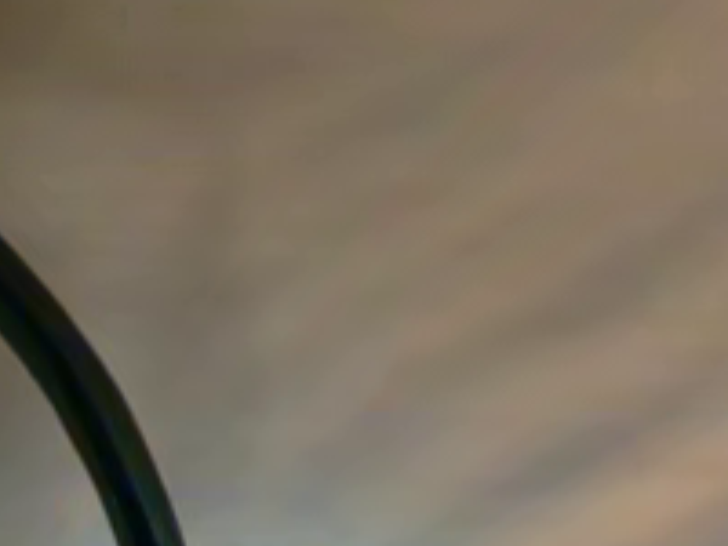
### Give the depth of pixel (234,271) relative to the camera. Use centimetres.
Close to 17.1 centimetres.

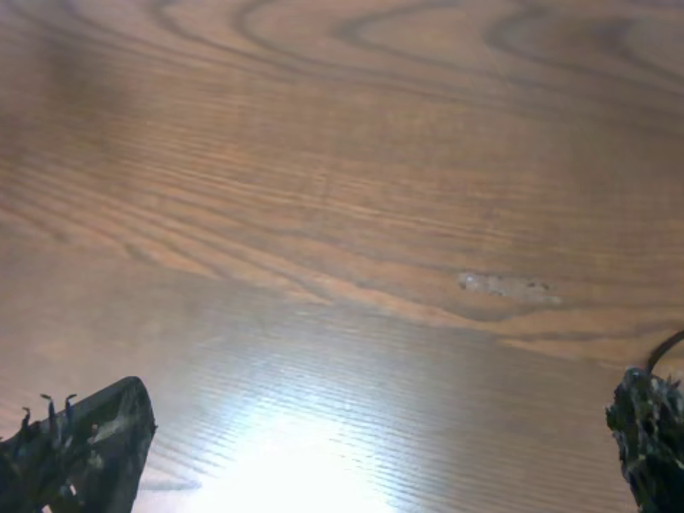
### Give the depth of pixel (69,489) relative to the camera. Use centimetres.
Close to 7.7 centimetres.

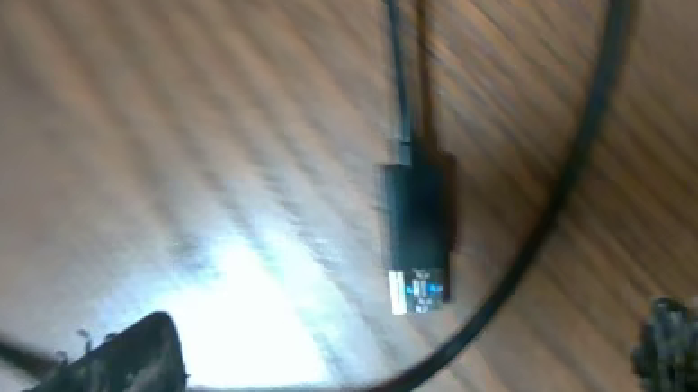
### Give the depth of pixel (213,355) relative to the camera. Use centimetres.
Close to 17.6 centimetres.

